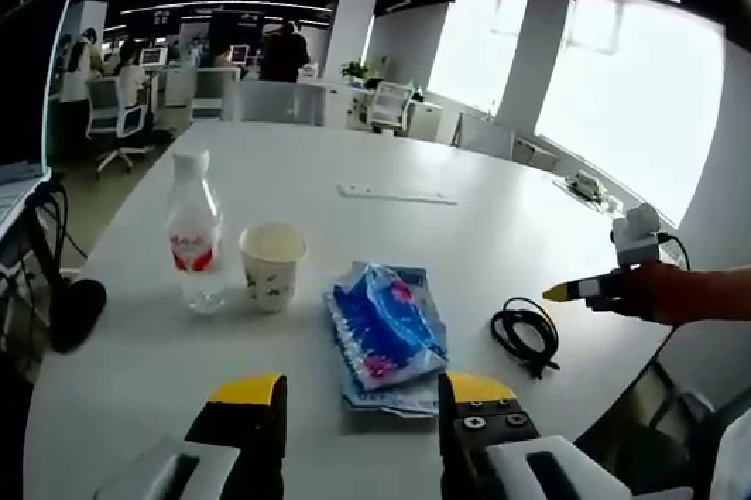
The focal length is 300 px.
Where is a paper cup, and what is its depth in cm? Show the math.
Pixel: (274, 247)
Endpoints: (268, 223), (284, 306)
Size in the image = √((284 − 268)² + (306 − 223)²) = 85 px
Real size ≈ 9.3 cm
Depth = focal length × real size / size in the image = 300 × 9.3 / 85 = 32.8 cm
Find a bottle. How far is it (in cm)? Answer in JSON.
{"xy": [195, 219], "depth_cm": 23.2}
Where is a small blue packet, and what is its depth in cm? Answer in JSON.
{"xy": [390, 346], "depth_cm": 27.5}
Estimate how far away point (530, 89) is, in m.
2.532
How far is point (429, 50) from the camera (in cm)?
416.3
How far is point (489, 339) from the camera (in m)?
0.350
